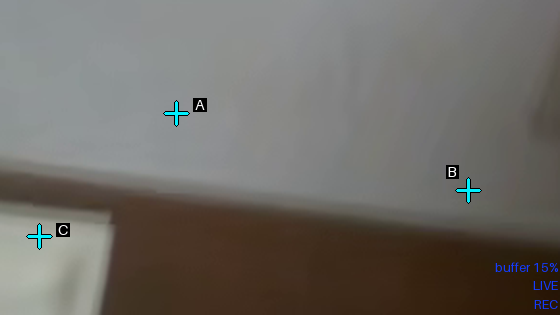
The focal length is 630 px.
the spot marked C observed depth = 50.5 cm
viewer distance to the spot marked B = 73.8 cm
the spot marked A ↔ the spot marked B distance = 33.1 cm
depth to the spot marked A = 65.6 cm
